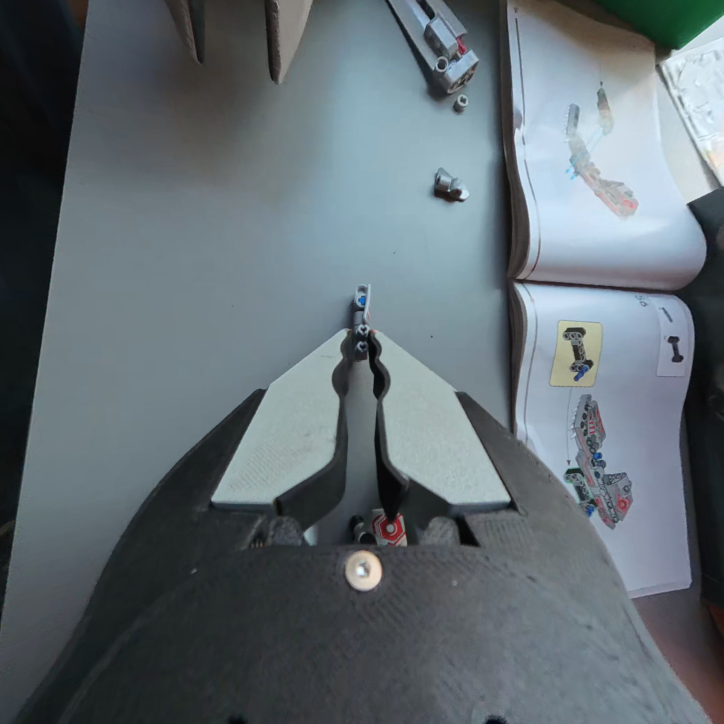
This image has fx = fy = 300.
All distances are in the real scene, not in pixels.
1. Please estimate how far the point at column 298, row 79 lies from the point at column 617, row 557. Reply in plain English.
Between the point at column 298, row 79 and the point at column 617, row 557, the distance is 13.3 inches.
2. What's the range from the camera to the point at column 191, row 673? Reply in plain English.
Seen from the camera, the point at column 191, row 673 lies at a depth of 1.6 inches.
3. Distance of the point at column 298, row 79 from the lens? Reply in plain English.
The point at column 298, row 79 is at a depth of 6.7 inches.
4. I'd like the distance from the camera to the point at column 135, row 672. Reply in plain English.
In camera coordinates, the point at column 135, row 672 has a depth of 1.6 inches.
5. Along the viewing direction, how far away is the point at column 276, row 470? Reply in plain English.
The estimated depth of the point at column 276, row 470 from the camera is 2.8 inches.
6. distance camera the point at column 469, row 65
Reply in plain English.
From the lens, the point at column 469, row 65 is about 6.9 inches away.
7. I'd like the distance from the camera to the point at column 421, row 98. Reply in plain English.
The distance from the camera to the point at column 421, row 98 is 7.3 inches.
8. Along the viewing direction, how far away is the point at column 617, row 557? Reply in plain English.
The range from the camera to the point at column 617, row 557 is 7.3 inches.
